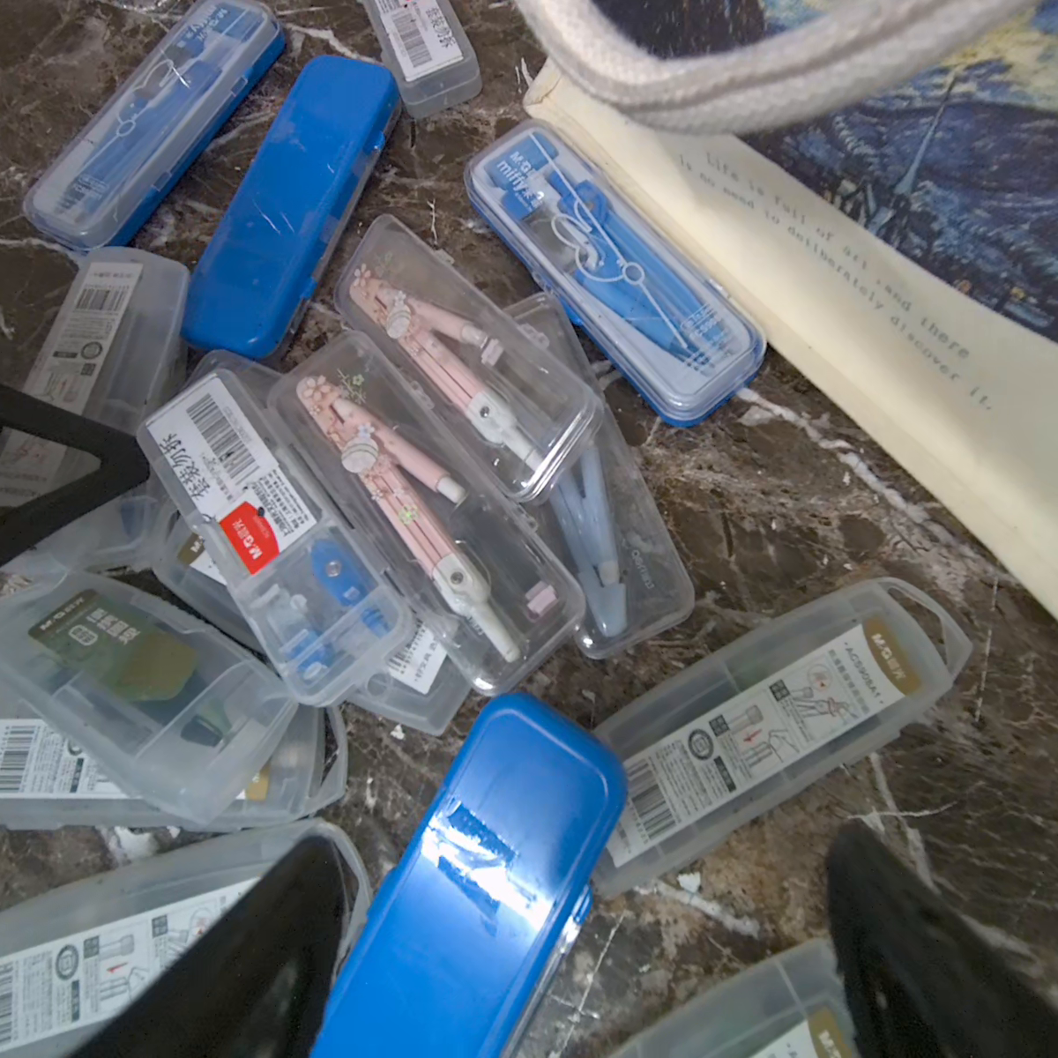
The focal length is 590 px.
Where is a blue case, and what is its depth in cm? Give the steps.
Position in the image: (286, 218)
Opposite edges: (219, 348), (369, 63)
Size in the image = sqrt((369 - 219)**2 + (348 - 63)**2) = 322 px
Actual size ~ 15.8 cm
Distance = focal length * actual size / size in the image = 590 * 15.8 / 322 = 29.0 cm
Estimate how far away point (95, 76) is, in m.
0.337
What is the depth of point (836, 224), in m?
0.190
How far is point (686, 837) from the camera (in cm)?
17.9
